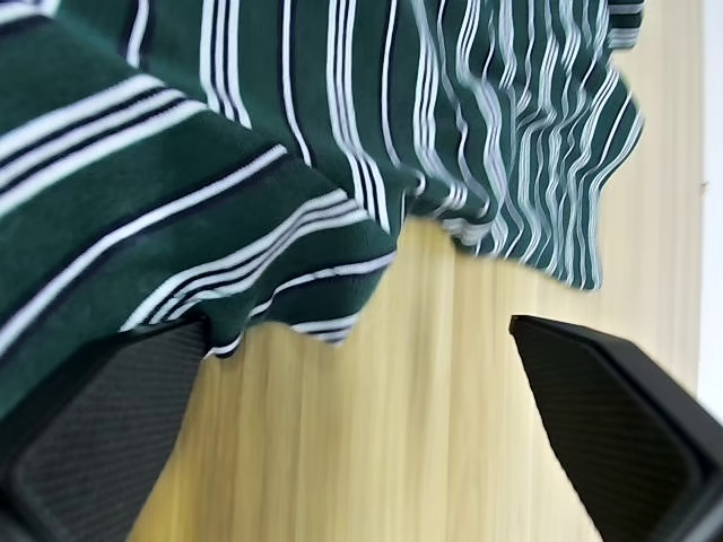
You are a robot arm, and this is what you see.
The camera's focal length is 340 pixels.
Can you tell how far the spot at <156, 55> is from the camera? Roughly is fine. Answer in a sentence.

Relative to the camera, the spot at <156, 55> sits at a depth of 3 inches.

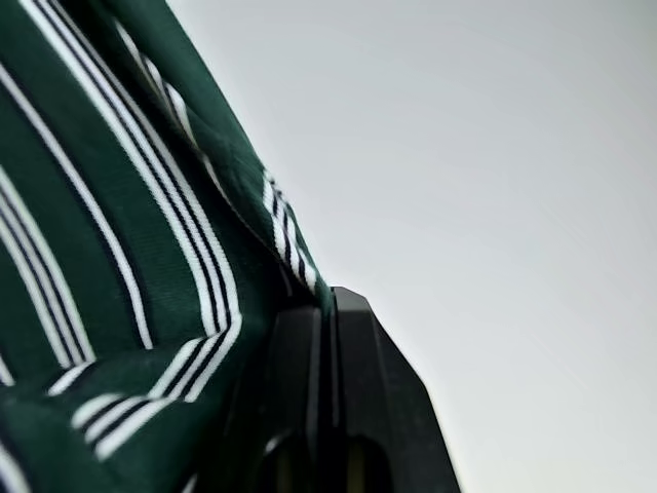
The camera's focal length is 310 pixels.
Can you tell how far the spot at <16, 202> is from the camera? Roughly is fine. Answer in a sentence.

Relative to the camera, the spot at <16, 202> sits at a depth of 4 inches.

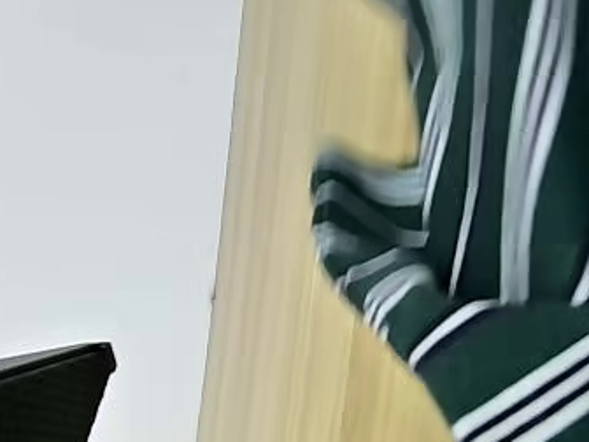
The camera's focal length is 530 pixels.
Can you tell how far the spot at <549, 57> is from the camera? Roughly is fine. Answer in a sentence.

Relative to the camera, the spot at <549, 57> sits at a depth of 5 inches.

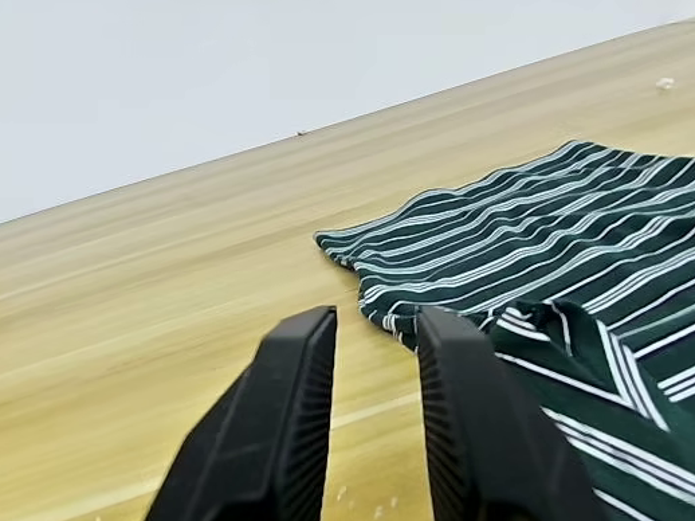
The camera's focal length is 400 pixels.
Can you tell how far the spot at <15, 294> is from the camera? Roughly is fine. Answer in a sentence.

Relative to the camera, the spot at <15, 294> sits at a depth of 17 inches.

